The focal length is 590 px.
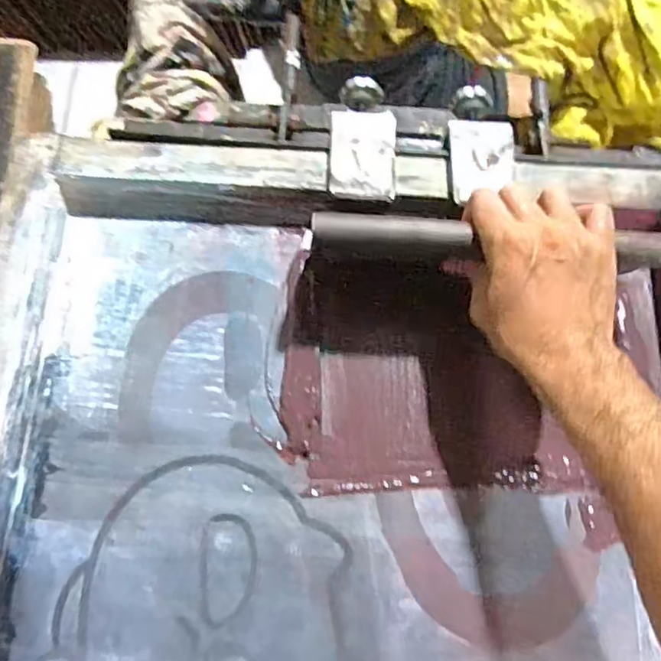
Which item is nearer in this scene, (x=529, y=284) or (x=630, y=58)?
(x=529, y=284)

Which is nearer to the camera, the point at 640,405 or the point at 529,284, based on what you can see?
the point at 640,405

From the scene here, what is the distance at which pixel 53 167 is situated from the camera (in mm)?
476

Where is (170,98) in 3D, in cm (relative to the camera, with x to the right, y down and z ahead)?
(-14.9, -21.8, 55.2)

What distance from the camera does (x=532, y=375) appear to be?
35.2 cm

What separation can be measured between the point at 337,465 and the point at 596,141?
0.405 metres

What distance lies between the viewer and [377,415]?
0.460 meters

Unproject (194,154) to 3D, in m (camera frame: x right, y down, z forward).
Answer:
(-0.110, -0.143, 0.479)

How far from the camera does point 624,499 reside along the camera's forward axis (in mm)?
298

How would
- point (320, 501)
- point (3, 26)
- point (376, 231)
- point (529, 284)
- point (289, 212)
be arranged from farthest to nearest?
1. point (3, 26)
2. point (289, 212)
3. point (320, 501)
4. point (376, 231)
5. point (529, 284)

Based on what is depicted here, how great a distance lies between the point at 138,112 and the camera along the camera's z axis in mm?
534

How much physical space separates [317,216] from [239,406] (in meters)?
0.163

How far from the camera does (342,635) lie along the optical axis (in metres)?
0.417

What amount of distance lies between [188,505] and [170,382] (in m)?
0.095

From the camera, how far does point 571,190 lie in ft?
1.590

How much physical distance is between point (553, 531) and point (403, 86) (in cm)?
107.1

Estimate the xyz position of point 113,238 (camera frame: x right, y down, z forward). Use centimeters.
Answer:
(-18.4, -7.8, 50.0)

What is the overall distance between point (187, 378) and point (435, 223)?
22.5cm

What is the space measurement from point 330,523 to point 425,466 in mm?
84

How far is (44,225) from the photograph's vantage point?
0.464 meters

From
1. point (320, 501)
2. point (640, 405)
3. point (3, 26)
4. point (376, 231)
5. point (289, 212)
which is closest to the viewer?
point (640, 405)

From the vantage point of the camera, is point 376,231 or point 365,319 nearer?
point 376,231

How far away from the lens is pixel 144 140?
0.483m
